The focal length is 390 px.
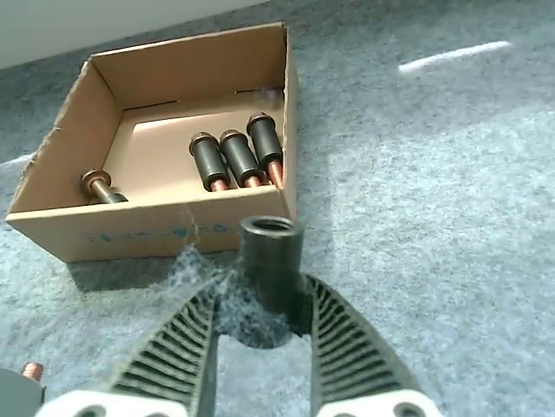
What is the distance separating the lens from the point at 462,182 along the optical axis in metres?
0.233

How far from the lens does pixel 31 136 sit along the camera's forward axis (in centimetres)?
34.5

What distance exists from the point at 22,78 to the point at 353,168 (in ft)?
1.228

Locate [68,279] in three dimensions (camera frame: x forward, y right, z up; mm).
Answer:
(244, -136, -44)

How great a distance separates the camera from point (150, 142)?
306 millimetres

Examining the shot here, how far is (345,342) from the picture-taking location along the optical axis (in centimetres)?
9.4

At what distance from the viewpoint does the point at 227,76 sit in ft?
1.010

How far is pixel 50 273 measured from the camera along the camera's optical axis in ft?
0.819

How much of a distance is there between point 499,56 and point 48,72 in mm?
425

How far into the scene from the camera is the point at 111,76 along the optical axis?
310mm

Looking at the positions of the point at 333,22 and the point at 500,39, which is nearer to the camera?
the point at 500,39

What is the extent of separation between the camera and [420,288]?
0.199 meters

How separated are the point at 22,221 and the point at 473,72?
308 millimetres

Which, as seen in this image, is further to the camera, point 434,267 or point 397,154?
point 397,154

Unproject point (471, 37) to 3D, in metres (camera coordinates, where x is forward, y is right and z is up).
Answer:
(0.311, 0.146, 0.136)

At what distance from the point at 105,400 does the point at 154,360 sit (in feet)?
0.053

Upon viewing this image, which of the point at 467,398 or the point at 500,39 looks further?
the point at 500,39
